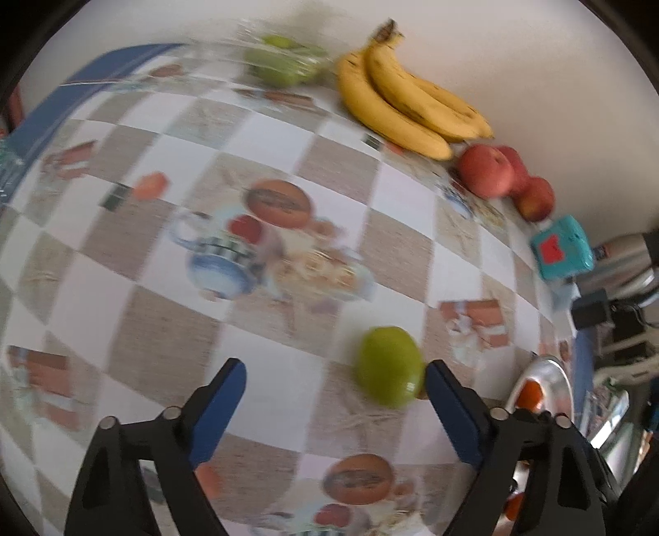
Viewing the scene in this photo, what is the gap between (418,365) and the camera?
13.6 cm

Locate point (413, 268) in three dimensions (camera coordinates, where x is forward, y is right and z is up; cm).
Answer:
(19.4, 6.3, 1.8)

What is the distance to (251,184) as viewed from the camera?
6.68 inches

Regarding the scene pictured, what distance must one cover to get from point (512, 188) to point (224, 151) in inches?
14.35

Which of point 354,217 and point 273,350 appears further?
point 354,217

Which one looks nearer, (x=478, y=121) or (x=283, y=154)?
(x=283, y=154)

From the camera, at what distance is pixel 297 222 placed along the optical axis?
173mm

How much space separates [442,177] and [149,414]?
34.2cm

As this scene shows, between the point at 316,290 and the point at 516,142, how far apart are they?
420 millimetres

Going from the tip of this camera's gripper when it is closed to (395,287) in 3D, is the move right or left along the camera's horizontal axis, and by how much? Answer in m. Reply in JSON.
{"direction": "right", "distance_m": 0.046}

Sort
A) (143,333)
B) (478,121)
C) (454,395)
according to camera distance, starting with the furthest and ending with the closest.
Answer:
(478,121) → (143,333) → (454,395)

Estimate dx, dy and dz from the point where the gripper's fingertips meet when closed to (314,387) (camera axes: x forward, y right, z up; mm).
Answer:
(14, -11, -23)

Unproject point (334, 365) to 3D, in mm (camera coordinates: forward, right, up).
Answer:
(152, 1, -46)

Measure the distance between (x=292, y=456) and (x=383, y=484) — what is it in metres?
0.070

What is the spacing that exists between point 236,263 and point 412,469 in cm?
18.9

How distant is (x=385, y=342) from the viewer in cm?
13.2

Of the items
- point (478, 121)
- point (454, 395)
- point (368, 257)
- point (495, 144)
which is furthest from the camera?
point (495, 144)

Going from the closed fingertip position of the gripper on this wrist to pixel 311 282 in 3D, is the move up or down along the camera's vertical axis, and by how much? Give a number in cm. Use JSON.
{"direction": "up", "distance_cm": 4.0}

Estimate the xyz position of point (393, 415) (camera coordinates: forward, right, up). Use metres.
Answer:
(0.154, 0.041, -0.085)

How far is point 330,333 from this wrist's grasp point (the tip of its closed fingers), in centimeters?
2.8

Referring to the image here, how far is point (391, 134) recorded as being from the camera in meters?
0.229

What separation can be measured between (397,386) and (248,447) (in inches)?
3.65

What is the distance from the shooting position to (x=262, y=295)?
0.151 m

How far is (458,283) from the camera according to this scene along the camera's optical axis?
208 mm

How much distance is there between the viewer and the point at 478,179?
242 millimetres

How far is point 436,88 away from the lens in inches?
8.52

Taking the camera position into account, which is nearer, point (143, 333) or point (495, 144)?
point (143, 333)
